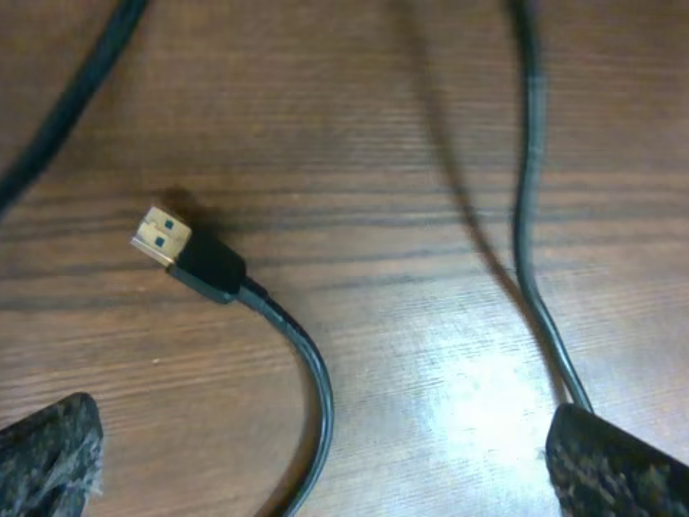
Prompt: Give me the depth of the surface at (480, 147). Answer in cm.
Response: About 16.2 cm from the camera.

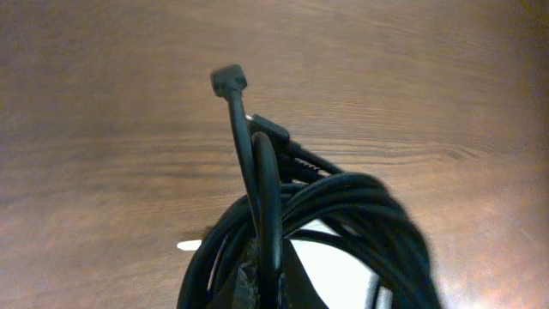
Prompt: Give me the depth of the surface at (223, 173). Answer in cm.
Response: About 24.3 cm from the camera.

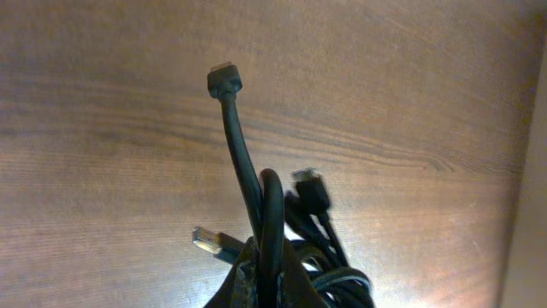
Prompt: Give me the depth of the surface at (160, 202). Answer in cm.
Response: About 21.5 cm from the camera.

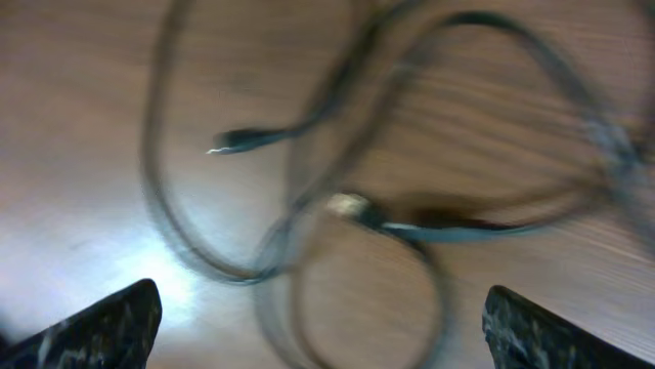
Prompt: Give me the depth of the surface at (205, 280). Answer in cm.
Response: About 26.1 cm from the camera.

